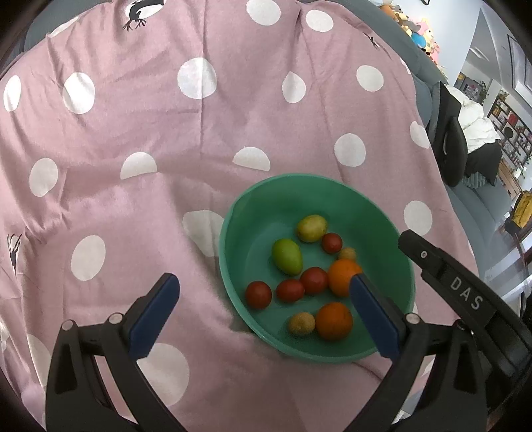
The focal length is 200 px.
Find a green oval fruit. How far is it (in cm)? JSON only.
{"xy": [287, 255], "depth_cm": 22.2}
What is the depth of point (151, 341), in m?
0.07
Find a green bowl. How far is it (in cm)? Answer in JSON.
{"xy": [266, 213], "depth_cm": 25.2}
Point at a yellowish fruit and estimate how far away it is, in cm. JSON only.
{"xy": [302, 324], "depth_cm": 18.1}
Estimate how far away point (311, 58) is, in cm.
32.9
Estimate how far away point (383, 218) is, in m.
0.22
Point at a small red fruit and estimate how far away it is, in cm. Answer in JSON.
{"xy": [257, 291], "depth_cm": 19.4}
